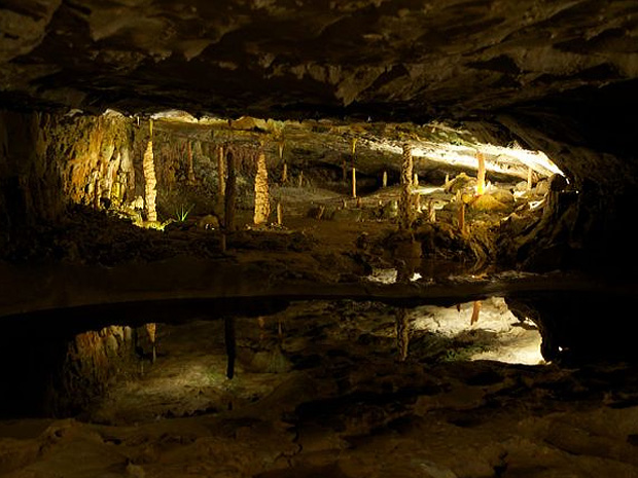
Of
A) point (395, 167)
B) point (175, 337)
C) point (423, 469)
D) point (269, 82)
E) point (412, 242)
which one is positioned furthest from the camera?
point (395, 167)

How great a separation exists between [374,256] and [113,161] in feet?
24.3

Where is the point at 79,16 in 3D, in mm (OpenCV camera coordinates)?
(-1805, -1678, 4087)

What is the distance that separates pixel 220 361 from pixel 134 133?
11647 mm

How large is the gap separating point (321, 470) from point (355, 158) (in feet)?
59.1

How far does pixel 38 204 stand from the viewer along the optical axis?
33.3 feet

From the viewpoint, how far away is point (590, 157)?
1074cm

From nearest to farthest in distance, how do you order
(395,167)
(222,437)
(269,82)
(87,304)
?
(222,437) < (269,82) < (87,304) < (395,167)

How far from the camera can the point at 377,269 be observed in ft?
42.5

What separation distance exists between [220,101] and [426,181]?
18369mm

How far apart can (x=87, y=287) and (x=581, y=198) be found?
421 inches

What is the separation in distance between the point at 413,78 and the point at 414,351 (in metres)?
3.33

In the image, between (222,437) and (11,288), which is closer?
(222,437)

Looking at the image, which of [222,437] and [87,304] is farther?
[87,304]

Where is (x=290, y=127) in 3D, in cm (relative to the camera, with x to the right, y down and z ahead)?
(-76, -300, 1455)

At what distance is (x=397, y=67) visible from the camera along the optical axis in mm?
5552

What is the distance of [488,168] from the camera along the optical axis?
20212 mm

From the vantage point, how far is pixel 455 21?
4.11 meters

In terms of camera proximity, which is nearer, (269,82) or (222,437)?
(222,437)

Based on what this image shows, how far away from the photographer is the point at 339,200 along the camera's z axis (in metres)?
23.0

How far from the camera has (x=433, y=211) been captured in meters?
16.9

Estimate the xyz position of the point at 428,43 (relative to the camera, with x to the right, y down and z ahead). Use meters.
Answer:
(0.96, -1.70, 4.67)

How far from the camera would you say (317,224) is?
64.2 ft
